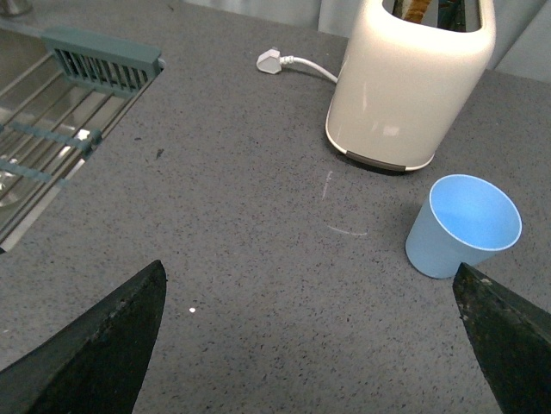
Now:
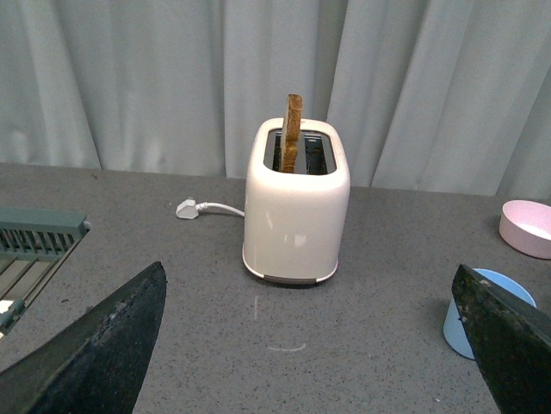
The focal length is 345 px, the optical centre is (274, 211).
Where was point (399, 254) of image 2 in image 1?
[510, 158]
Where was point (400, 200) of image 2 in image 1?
[529, 93]
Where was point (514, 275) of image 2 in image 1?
out of view
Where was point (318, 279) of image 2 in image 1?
[407, 168]
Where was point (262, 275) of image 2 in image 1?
[344, 150]
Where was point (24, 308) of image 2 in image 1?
[101, 139]
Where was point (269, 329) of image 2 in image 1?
[342, 210]
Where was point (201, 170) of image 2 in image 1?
[290, 17]
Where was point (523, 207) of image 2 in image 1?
out of view
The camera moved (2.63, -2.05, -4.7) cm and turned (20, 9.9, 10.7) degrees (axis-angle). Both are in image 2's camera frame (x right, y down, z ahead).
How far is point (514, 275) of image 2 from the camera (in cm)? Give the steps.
Match in image 1: out of view, so can't triangulate
Depth ≈ 51.7 cm
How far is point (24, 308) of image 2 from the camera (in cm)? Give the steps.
Match in image 1: (101, 139)
Lens distortion: small
With the camera's turn undone = (101, 139) rotated by (-20, -9.9, -10.7) degrees = (17, 303)
Shift in x = 17 - 24 = -7 px, too small to triangulate
Depth ≈ 44.5 cm
